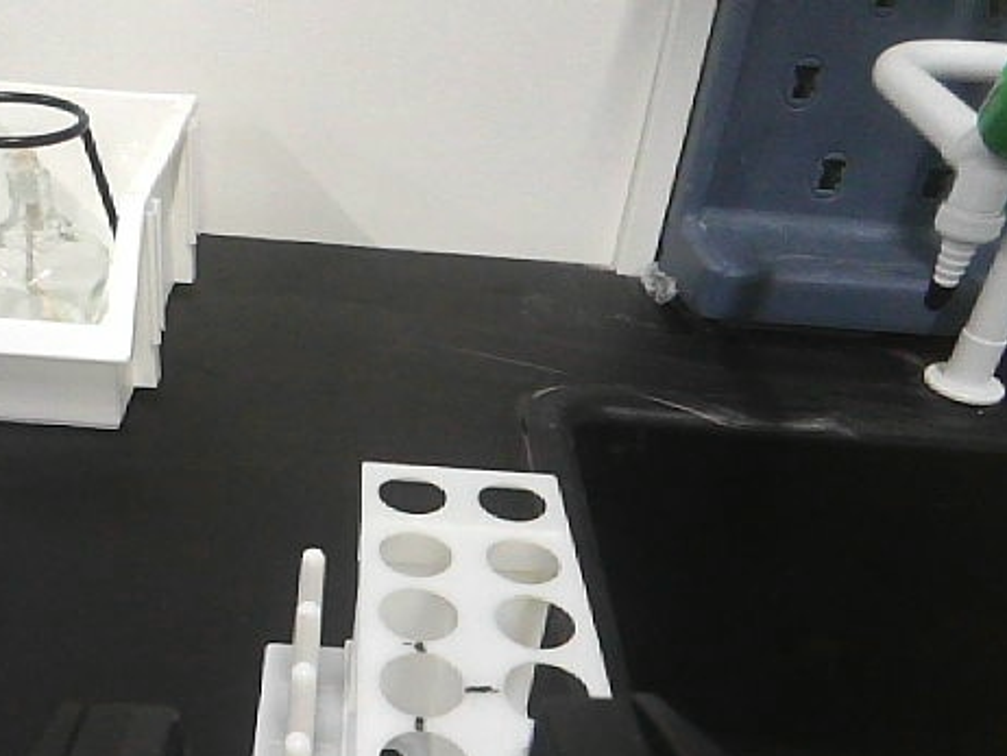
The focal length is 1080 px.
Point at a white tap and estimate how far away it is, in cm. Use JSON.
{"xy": [968, 218], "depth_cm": 43.1}
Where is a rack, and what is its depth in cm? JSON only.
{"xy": [450, 656], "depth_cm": 29.8}
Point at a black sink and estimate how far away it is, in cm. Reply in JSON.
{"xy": [794, 567], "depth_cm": 64.8}
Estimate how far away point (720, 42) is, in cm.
66.2
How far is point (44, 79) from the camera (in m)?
0.719
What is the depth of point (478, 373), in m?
0.631
